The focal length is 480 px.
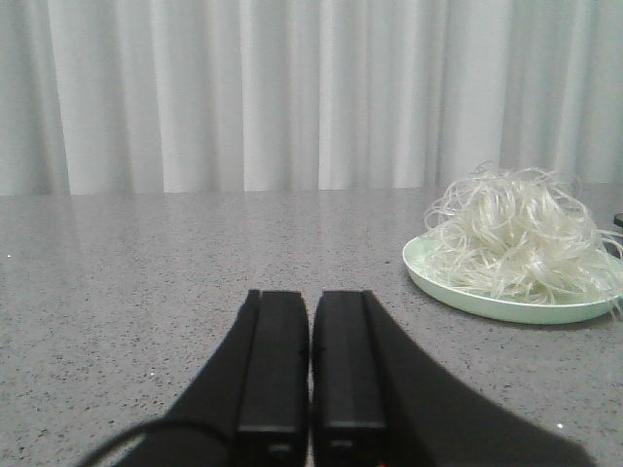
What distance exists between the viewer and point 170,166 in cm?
79.4

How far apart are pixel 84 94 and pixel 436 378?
806mm

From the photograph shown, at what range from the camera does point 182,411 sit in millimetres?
72

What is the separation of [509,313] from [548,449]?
31.4 cm

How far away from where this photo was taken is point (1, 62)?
734 millimetres

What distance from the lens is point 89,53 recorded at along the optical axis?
29.25 inches

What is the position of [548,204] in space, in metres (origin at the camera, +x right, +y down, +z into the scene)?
(0.185, -0.006, 0.377)

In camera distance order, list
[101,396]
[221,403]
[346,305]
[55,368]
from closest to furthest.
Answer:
[221,403] < [346,305] < [101,396] < [55,368]

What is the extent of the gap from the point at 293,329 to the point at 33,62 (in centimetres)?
82.8

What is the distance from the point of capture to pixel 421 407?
69 millimetres

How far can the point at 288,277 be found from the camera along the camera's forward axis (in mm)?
448

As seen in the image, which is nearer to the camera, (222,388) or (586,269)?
(222,388)

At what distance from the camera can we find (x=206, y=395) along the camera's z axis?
75 mm

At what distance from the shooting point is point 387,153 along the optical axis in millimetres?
816

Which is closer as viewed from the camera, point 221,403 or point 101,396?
point 221,403

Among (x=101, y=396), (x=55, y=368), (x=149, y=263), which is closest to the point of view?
(x=101, y=396)

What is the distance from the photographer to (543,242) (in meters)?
0.367

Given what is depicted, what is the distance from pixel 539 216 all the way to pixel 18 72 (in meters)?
0.770

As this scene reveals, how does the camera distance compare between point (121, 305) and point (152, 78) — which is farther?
point (152, 78)

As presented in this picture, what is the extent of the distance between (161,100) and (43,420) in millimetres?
585

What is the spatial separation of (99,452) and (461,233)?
0.303m

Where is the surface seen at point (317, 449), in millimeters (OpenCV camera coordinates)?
(1, 38, 77)

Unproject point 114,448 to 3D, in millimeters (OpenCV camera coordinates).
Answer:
(-96, 115, 234)
